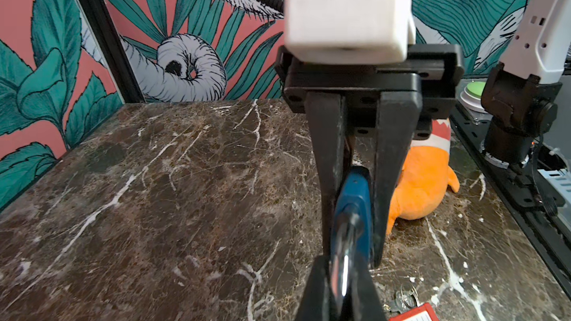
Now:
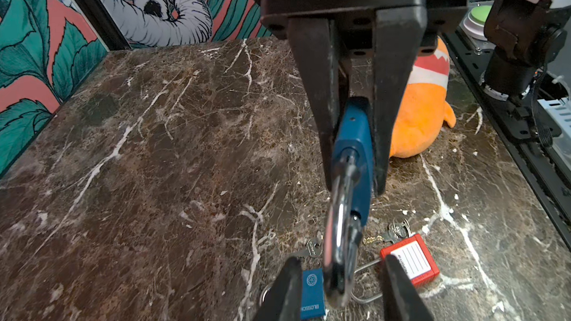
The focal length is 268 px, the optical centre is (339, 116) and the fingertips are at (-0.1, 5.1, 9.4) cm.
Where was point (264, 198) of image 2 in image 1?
[264, 256]
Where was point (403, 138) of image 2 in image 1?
[409, 199]
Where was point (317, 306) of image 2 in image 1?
out of view
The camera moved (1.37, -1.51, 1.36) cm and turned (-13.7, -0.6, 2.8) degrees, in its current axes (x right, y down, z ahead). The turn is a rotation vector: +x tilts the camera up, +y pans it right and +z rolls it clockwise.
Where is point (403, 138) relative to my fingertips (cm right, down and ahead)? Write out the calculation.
In image 1: (409, 199)
Lens distortion: small
Corrected for the turn = (409, 199) rotated by (13.7, 0.6, -2.8) degrees = (411, 129)
Disparity in y = 129 - 138 = -9 px, too small to triangulate
Depth ≈ 33.4 cm
Right of the camera = (x - centre x) × depth / focal length = (403 - 339) × 33.4 / 268 = 8.0 cm
Down from the camera = (y - centre y) × depth / focal length = (138 - 116) × 33.4 / 268 = 2.7 cm
From the fingertips = (right, down, depth) - fingertips = (8.0, 2.7, 33.4) - (-0.1, 5.1, 9.4) = (8.1, -2.4, 24.0) cm
Between the fingers? no
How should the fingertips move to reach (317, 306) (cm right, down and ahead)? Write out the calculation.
In image 1: out of view, so can't triangulate
Depth ≈ 24.6 cm
Right of the camera ≈ -2.0 cm
Down from the camera ≈ 16.3 cm
From the fingertips = (right, down, depth) - fingertips = (-2.0, 16.3, 24.6) - (-0.1, 5.1, 9.4) = (-1.9, 11.2, 15.2) cm
Between the fingers? no
